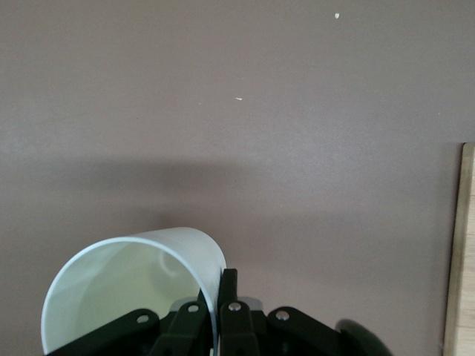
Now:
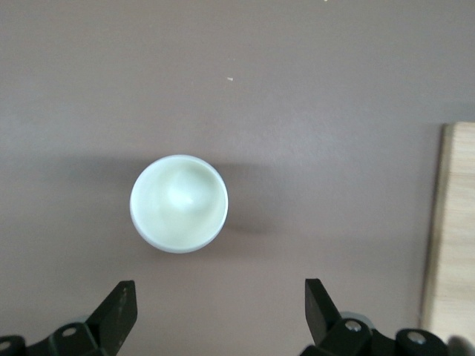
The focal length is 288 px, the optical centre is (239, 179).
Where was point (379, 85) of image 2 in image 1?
[394, 104]
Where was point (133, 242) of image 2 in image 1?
hidden
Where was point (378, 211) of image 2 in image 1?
[394, 235]
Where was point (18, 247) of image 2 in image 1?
[20, 272]
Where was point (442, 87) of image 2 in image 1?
[460, 106]
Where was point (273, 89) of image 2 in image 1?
[284, 108]
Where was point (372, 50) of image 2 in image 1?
[386, 68]
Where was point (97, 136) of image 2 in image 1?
[102, 157]
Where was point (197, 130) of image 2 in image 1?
[205, 152]
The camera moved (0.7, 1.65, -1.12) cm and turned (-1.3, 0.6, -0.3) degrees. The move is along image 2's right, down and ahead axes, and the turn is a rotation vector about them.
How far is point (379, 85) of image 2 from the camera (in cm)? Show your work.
Match in image 1: (394, 104)
Lens distortion: small
Corrected for the turn = (394, 104) rotated by (1.3, -0.6, 0.3) degrees = (391, 98)
Parallax in y = 98 - 85 = 13 px
Pixels from centre = 98 - 179 = -81 px
Depth = (focal length × move down - pixels from centre × move ahead) / parallax = (288 × 1.65 - (-81) × (-1.12)) / 13 = (475.2 - 90.72) / 13 = 384.48 / 13 = 29.6 cm
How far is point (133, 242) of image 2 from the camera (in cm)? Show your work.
Match in image 1: hidden, so can't triangulate
Depth by eye ≈ 30.9 cm
